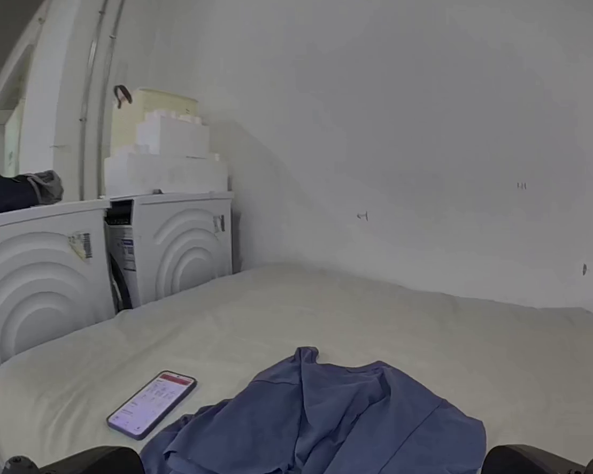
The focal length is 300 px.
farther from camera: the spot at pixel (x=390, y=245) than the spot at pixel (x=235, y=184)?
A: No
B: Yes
A
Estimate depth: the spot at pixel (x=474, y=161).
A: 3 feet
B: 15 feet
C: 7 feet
A
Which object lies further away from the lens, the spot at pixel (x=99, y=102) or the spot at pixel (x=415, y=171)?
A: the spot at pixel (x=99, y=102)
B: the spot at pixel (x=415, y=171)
A
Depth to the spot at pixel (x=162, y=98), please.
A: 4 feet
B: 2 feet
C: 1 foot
A
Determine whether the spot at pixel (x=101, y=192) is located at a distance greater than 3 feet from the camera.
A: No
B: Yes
B
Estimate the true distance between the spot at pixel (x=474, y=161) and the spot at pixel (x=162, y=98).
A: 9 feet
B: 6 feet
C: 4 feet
C
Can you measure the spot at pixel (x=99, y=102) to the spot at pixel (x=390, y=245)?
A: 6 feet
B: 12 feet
A
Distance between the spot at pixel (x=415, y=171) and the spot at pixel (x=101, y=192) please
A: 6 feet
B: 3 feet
A
